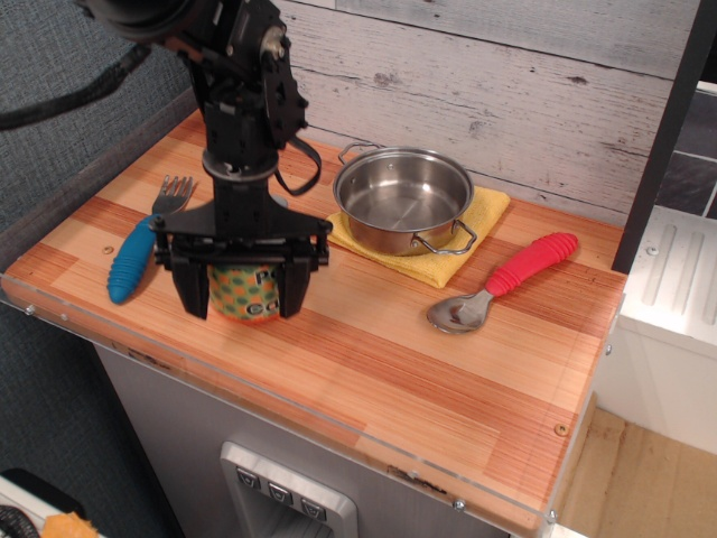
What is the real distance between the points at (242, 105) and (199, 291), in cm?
12.9
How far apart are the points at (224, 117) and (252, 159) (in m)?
0.025
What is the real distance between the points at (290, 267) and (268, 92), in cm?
11.4
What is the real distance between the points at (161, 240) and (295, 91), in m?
0.117
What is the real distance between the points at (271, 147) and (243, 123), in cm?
2.3
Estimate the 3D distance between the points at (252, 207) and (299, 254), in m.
0.043
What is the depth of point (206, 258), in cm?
39.7
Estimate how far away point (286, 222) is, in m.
0.394
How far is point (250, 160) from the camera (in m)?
0.344
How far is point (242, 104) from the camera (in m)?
0.332
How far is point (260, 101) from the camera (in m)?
0.336
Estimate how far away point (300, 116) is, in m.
0.361
